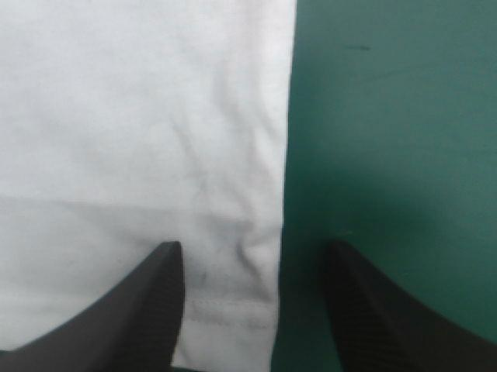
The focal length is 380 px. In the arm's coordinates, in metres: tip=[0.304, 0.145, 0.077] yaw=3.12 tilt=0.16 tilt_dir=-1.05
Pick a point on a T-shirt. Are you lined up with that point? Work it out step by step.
T-shirt: pixel (117, 116)
Where the gripper would land: (251, 268)
Offset right in the picture ~ -0.039 m
Offset up in the picture ~ 0.047 m
Picture right, in the arm's axes = (cos(yaw), sin(yaw)) = (cos(3.12), sin(3.12)) = (-1.000, 0.022)
Picture up, in the arm's axes = (-sin(yaw), cos(yaw)) = (-0.022, -1.000)
Move = offset right * picture right + offset up * picture up = -0.039 * (-1.000, 0.022) + 0.047 * (-0.022, -1.000) = (0.038, -0.048) m
New position = tip + move = (0.304, 0.145) + (0.038, -0.048) = (0.342, 0.097) m
Distance to move = sqrt(0.038**2 + (-0.048)**2) = 0.061 m
Lined up (within 0.02 m)? 0.061 >= 0.02, so no
